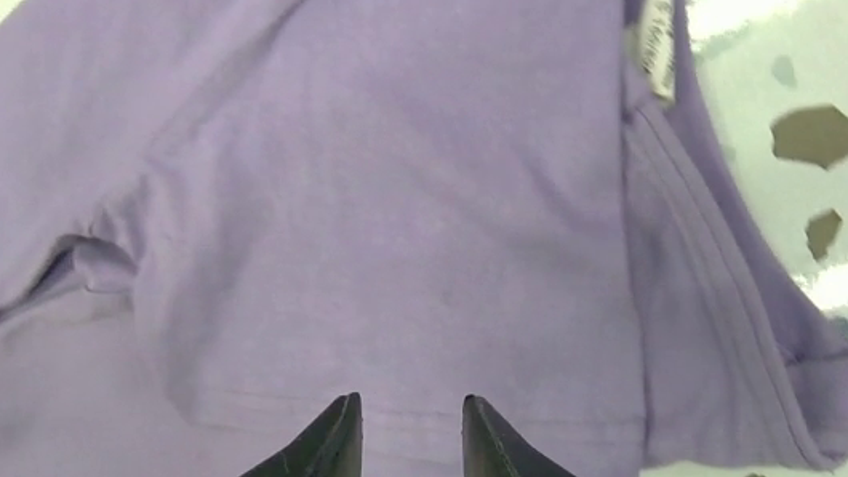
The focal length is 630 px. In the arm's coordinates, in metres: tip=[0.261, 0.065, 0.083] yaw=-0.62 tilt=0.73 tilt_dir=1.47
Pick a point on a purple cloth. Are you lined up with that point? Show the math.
Purple cloth: pixel (319, 170)
Spot straight below the gripper: (500, 334)
Gap right in the picture ~ -0.068 m
Gap up in the picture ~ 0.054 m
Picture right, in the arm's axes = (cos(yaw), sin(yaw)) = (cos(-0.62), sin(-0.62)) = (0.814, -0.581)
Picture up, in the arm's axes = (-sin(yaw), cos(yaw)) = (0.581, 0.814)
Move = gap right * picture right + gap up * picture up = -0.068 * (0.814, -0.581) + 0.054 * (0.581, 0.814) = (-0.024, 0.083) m
Goal = tip + move = (0.261, 0.065) + (-0.024, 0.083) = (0.237, 0.148) m
Distance to move = sqrt((-0.024)**2 + 0.083**2) = 0.086 m
Lined up (within 0.02 m)? 0.086 >= 0.02, so no
